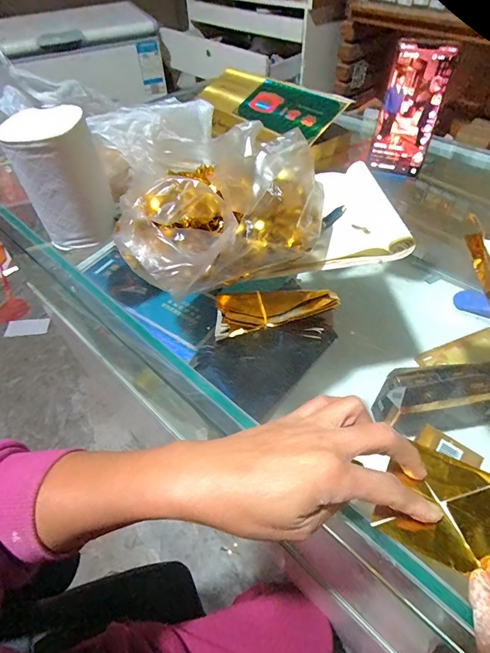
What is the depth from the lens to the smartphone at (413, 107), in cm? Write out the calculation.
Edges: (432, 42), (395, 173)
Actual size across the line of sight ≈ 18.0 cm
Size in pixels = √((432 − 395)² + (173 − 42)²) = 136 px
Focal length ≈ 360 px
Distance = focal length × actual size ÷ size in pixels = 360 × 18.0 ÷ 136 = 47.6 cm
